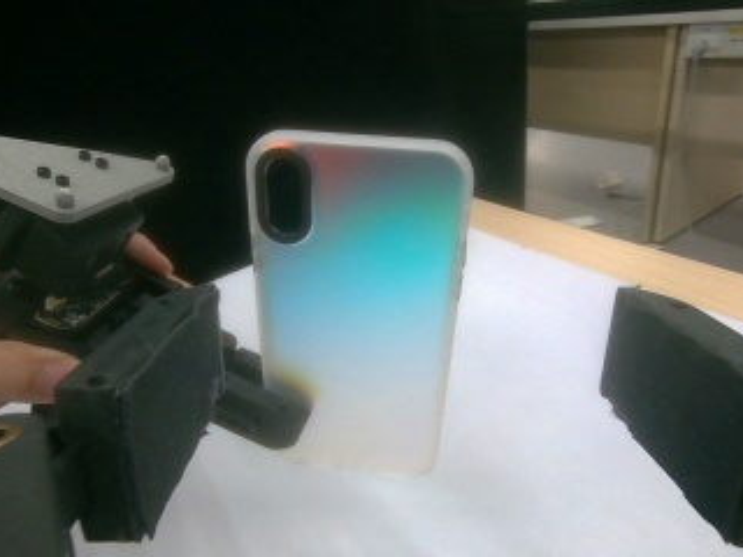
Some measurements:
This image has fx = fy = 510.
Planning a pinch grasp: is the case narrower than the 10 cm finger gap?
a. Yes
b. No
a
